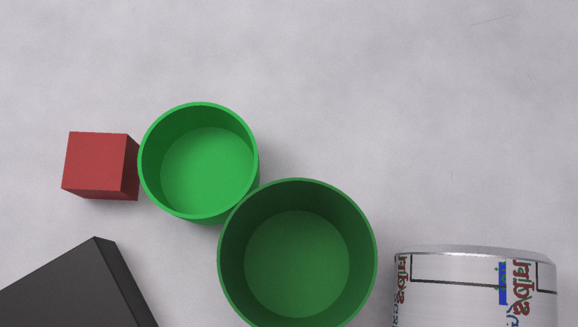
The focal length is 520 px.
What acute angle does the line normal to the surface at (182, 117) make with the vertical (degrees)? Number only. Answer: 88
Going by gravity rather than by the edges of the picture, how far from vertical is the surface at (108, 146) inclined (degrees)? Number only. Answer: 90
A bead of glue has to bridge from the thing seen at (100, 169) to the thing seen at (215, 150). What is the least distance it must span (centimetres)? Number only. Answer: 1
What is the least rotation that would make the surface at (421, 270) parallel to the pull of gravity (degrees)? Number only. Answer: 39
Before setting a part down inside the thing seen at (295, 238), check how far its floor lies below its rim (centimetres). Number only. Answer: 6
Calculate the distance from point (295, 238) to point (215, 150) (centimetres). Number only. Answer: 7
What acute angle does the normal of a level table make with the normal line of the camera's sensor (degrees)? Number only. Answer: 14
